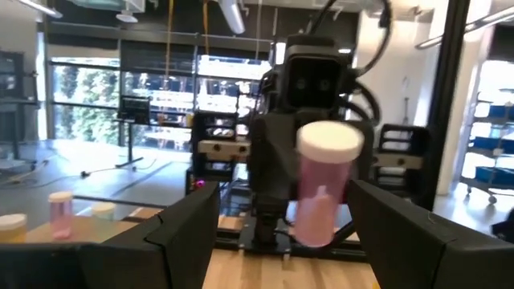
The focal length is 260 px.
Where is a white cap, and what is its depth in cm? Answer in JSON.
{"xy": [329, 140], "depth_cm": 10.8}
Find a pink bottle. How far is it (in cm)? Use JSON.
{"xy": [59, 199], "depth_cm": 34.0}
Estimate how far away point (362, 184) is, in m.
0.098
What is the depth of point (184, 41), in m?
4.214
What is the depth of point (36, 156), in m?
3.612
